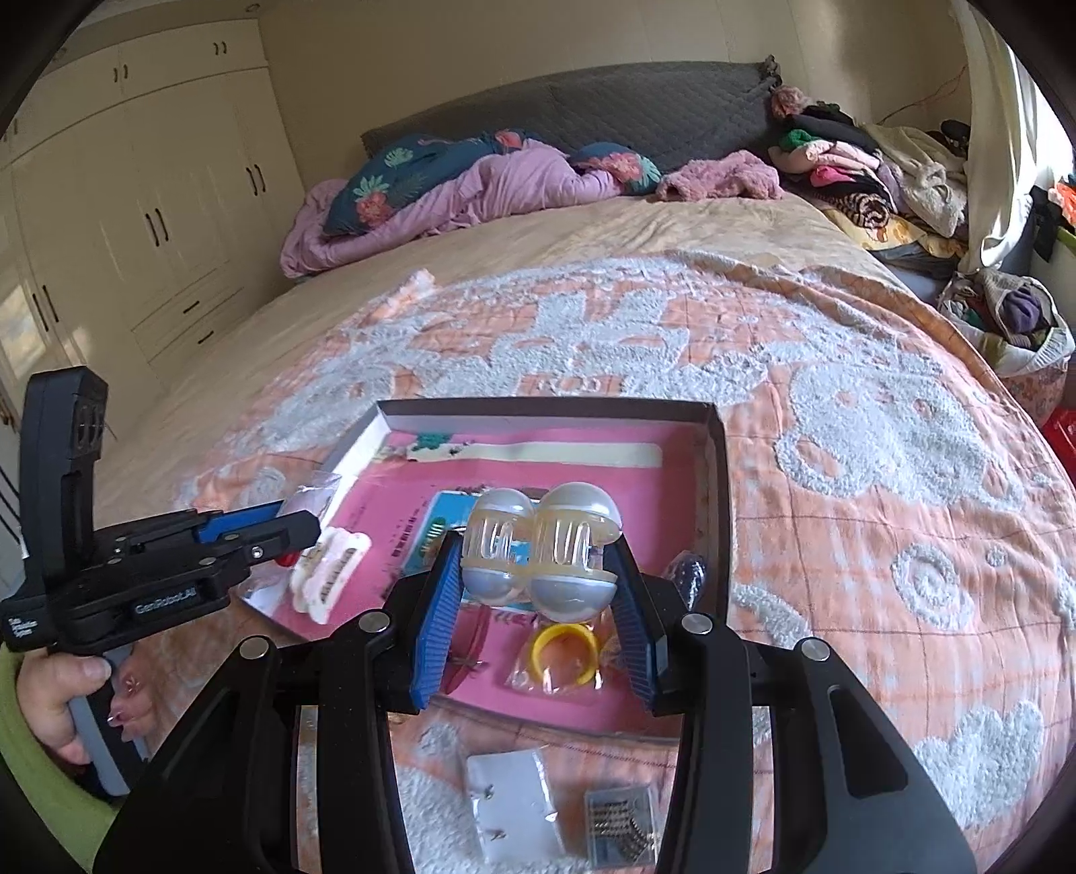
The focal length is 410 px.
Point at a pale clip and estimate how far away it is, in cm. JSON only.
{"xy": [541, 544], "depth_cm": 11.0}
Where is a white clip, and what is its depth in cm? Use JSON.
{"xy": [333, 572], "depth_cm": 25.2}
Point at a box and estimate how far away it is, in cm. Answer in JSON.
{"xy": [716, 483], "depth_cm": 24.6}
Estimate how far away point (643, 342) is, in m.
0.435
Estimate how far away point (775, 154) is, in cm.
120.1
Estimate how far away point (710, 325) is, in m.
0.442
